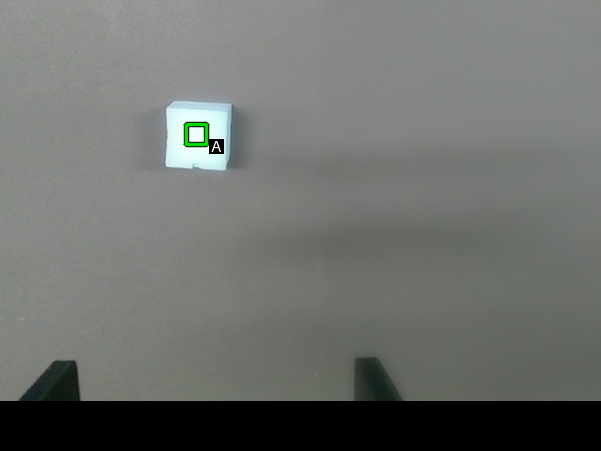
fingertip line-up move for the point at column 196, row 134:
left 42 millimeters, then up 111 millimeters
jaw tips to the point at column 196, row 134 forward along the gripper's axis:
316 millimeters
